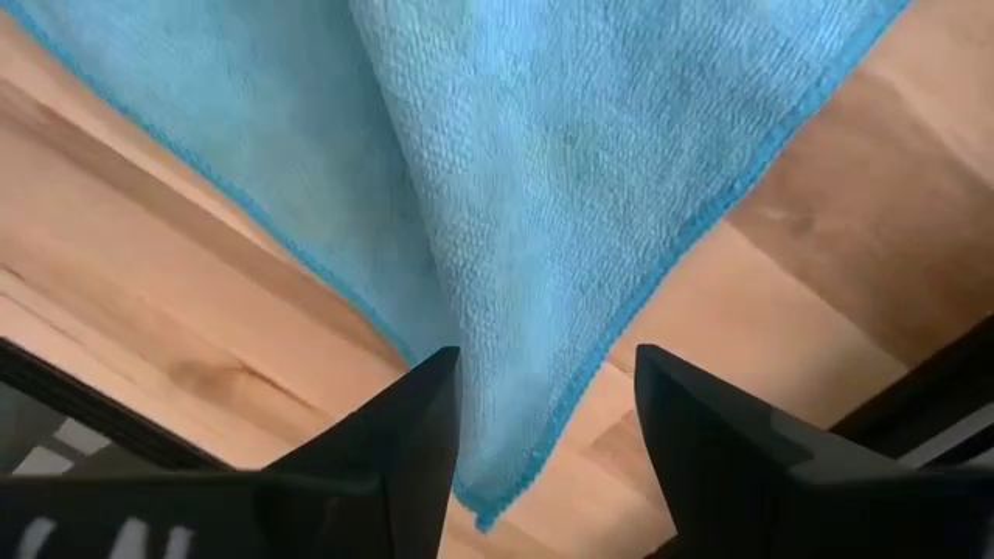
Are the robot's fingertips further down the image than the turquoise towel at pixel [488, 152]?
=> yes
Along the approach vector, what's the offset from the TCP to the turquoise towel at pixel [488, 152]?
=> 2.7 cm
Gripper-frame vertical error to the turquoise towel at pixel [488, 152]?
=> up 4.2 cm
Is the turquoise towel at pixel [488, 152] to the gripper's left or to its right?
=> left
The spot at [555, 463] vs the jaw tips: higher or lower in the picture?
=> lower
